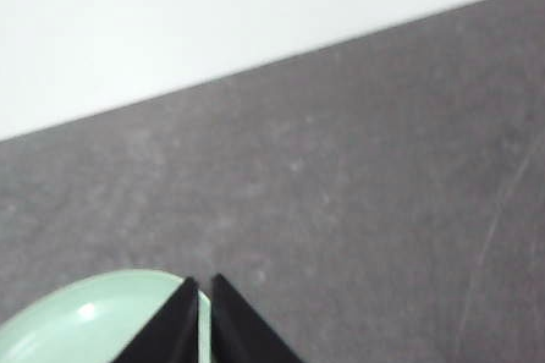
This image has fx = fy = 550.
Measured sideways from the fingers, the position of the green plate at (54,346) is 10.7 cm left.
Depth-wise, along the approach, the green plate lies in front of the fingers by 22.0 cm.
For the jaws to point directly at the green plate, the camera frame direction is down.
